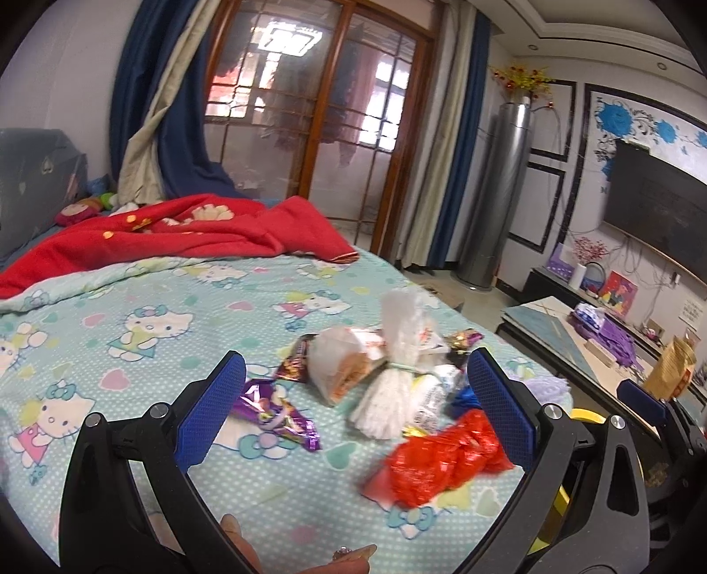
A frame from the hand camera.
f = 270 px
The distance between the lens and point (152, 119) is 75.0 centimeters.
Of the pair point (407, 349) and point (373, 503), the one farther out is point (407, 349).
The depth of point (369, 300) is 47.2 centimeters.
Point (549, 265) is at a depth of 192.3 centimeters.
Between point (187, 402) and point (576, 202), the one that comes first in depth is point (187, 402).
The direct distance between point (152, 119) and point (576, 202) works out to 295.4 centimeters.
